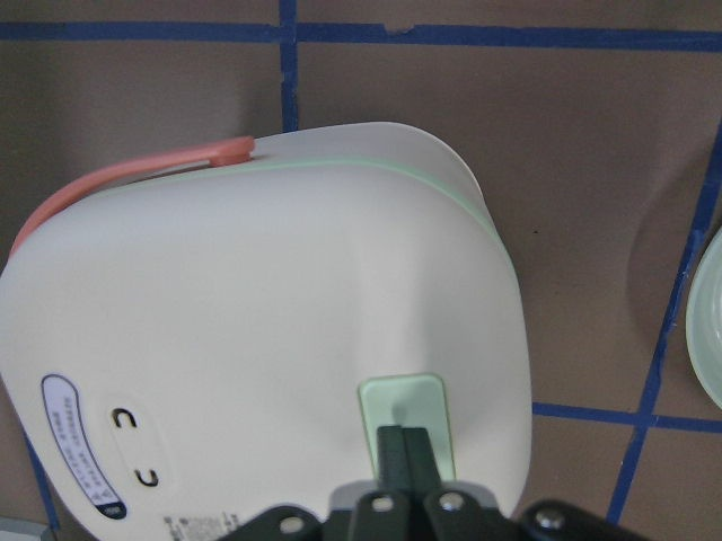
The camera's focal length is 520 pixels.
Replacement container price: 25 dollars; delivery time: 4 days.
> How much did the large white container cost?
I can't tell what it cost from the photo.
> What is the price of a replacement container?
25 dollars
> How far off is the pale green button at (403,397) from whoever took this picture? Roughly is fine.
153 millimetres
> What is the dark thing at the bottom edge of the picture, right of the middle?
It looks like part of your own black gripper.
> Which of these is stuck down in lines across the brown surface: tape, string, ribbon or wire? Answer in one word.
Tape
